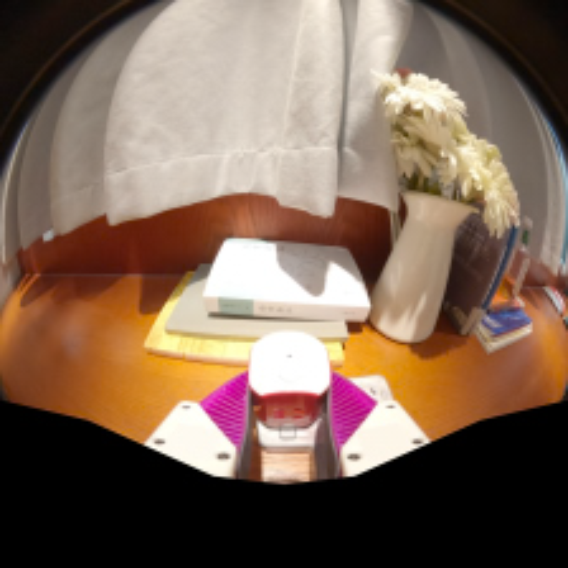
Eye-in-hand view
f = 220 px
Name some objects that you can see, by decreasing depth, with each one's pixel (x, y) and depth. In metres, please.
1. white book: [247, 277]; 0.305 m
2. gray book: [188, 315]; 0.302 m
3. white vase: [406, 295]; 0.273 m

